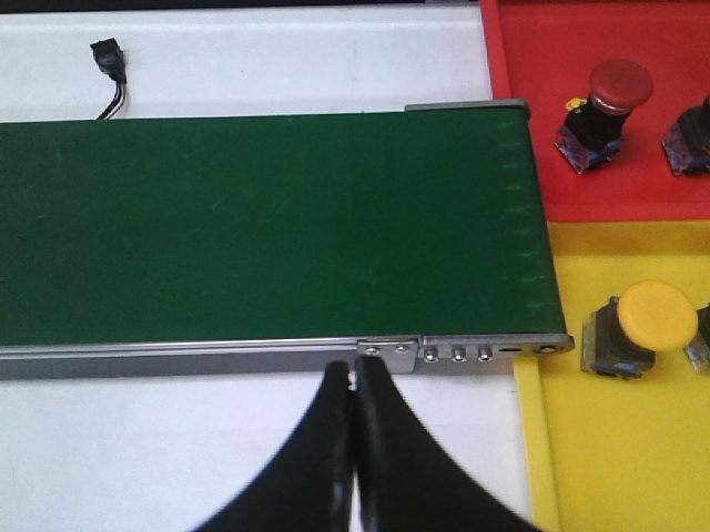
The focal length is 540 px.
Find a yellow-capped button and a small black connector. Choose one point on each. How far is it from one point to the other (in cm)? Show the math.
Yellow-capped button: at (657, 315), depth ≈ 27.8 cm
Small black connector: at (107, 52), depth ≈ 45.3 cm
Offset across the image ≈ 40.6 cm
Depth offset = 45.3 - 27.8 = 17.5 cm
Distance = √(offset across the image² + depth offset²) = √(40.6² + 17.5²) = 44.2 cm
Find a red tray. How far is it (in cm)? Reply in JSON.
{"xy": [546, 44], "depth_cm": 46.0}
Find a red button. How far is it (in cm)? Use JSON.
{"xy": [619, 82], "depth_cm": 34.2}
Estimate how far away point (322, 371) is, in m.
0.349
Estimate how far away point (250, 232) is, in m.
0.317
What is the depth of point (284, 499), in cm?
6.7
